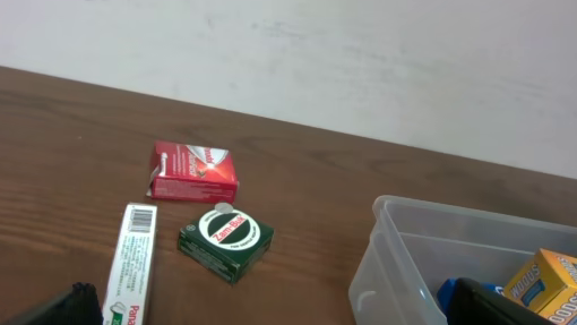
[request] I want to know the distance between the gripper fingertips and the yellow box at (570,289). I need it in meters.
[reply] approx. 0.306 m
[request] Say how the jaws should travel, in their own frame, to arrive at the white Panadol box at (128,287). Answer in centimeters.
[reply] left 8.4 cm; down 9.2 cm; forward 10.0 cm
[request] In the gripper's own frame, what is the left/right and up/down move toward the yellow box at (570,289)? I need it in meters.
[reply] right 0.236 m; down 0.134 m
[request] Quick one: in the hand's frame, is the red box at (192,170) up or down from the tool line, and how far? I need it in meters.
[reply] down 0.097 m
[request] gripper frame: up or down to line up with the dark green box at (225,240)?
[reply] down
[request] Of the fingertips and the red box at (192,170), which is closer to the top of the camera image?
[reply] the red box at (192,170)
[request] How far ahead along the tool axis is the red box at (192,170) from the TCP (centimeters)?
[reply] approx. 27.5 cm
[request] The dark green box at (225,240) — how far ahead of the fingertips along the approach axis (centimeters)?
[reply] approx. 18.9 cm
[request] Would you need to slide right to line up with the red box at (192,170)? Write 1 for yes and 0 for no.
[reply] 0
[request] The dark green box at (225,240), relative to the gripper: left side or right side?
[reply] left
